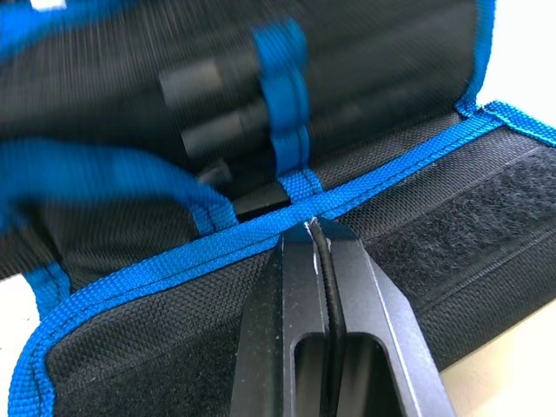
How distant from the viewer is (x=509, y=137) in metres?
0.120

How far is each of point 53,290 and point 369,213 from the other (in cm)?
10.0

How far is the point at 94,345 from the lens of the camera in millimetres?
91

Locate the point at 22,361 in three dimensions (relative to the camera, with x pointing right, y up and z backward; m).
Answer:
(-0.066, -0.041, -0.087)

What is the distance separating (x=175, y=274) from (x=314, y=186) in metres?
0.052

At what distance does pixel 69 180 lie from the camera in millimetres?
90

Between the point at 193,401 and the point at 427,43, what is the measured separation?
0.409ft

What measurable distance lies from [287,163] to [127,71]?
0.053 metres

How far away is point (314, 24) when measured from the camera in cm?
9.0

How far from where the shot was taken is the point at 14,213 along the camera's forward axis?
9.0 cm

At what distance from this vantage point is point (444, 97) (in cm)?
12.2

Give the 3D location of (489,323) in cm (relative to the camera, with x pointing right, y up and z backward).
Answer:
(5.9, -3.3, -9.4)

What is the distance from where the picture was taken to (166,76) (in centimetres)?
8.6

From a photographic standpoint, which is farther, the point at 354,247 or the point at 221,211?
the point at 221,211

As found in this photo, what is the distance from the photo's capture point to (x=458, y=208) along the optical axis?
0.108 m

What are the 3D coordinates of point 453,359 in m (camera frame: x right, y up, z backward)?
(0.047, -0.041, -0.090)

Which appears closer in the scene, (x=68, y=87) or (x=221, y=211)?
(x=68, y=87)

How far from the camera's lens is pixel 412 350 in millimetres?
55

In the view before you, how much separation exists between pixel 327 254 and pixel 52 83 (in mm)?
77

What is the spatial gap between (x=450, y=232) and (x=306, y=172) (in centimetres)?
4.9
